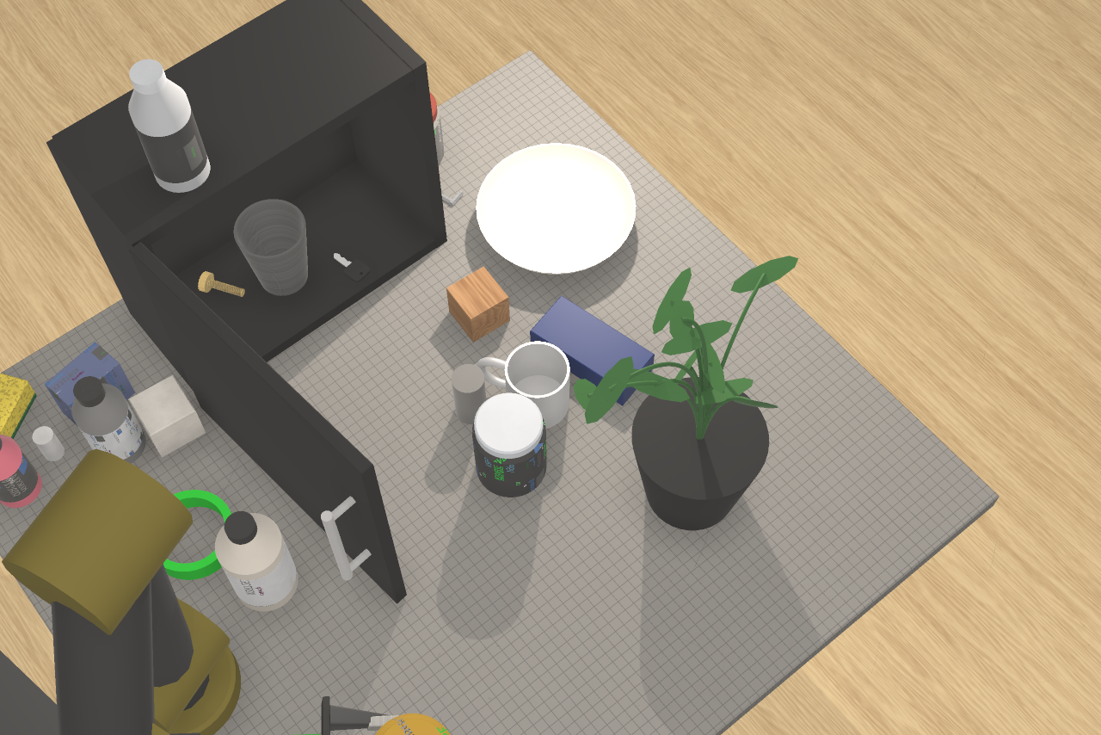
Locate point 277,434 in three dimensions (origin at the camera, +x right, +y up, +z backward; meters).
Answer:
(-0.266, -0.065, -1.396)

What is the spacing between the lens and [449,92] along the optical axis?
2988 millimetres

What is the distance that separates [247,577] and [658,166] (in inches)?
65.66

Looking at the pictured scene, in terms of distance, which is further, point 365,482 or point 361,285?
point 361,285

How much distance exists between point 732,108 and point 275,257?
1580 mm

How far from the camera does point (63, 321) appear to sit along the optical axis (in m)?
2.716

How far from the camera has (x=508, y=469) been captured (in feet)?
4.945

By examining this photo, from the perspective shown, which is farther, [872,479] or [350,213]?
[350,213]

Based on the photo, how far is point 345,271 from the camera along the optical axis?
1700 millimetres

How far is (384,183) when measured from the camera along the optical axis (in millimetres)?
1756

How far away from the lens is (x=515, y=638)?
4.907 ft

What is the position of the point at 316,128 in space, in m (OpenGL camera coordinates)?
(-0.232, 0.237, -1.424)

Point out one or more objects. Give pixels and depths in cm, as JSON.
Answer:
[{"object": "mug", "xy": [535, 378], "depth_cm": 164.4}, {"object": "cylinder", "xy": [48, 443], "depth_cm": 156.7}]

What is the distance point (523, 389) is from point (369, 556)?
291 millimetres

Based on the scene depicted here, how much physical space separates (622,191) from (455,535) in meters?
0.476

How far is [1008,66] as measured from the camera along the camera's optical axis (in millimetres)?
3015

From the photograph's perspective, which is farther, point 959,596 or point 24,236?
point 24,236

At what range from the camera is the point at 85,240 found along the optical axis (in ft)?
9.211
